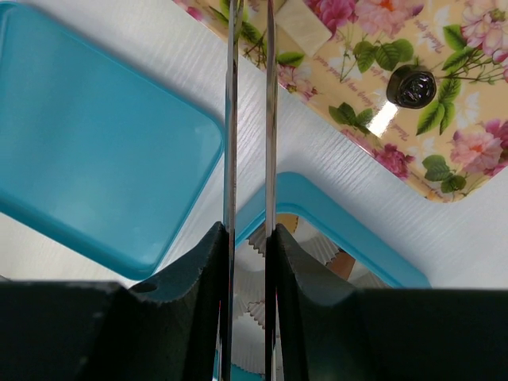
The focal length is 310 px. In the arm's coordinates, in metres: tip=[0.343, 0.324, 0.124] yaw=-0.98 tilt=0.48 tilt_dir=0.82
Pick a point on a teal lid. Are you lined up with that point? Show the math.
Teal lid: at (108, 158)
Going straight down, the gripper lands at: (267, 160)
Gap right in the image ~ -0.135 m
Gap up in the image ~ -0.004 m
Image right, in the arm's axes = (cos(yaw), sin(yaw)) = (cos(-0.98), sin(-0.98)) = (0.557, -0.830)
Image up, in the arm's axes = (-sin(yaw), cos(yaw)) = (0.830, 0.557)
Move = gap right * image right + gap up * image up = -0.135 * (0.557, -0.830) + (-0.004) * (0.830, 0.557) = (-0.079, 0.110) m
Goal = tip + move = (0.343, 0.324) + (-0.079, 0.110) = (0.264, 0.434) m
Length of the move = sqrt((-0.079)**2 + 0.110**2) = 0.135 m
Lined up (within 0.02 m)? 0.135 >= 0.02, so no
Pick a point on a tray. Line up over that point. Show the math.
Tray: at (445, 147)
Going straight down, the gripper lands at: (267, 160)
Gap right in the image ~ 0.128 m
Gap up in the image ~ 0.017 m
Image right, in the arm's axes = (cos(yaw), sin(yaw)) = (cos(-0.98), sin(-0.98)) = (0.557, -0.830)
Image up, in the arm's axes = (-sin(yaw), cos(yaw)) = (0.830, 0.557)
Move = gap right * image right + gap up * image up = 0.128 * (0.557, -0.830) + 0.017 * (0.830, 0.557) = (0.085, -0.097) m
Goal = tip + move = (0.343, 0.324) + (0.085, -0.097) = (0.428, 0.227) m
Length of the move = sqrt(0.085**2 + (-0.097)**2) = 0.129 m
Lined up before the move (within 0.02 m)? 0.129 >= 0.02, so no
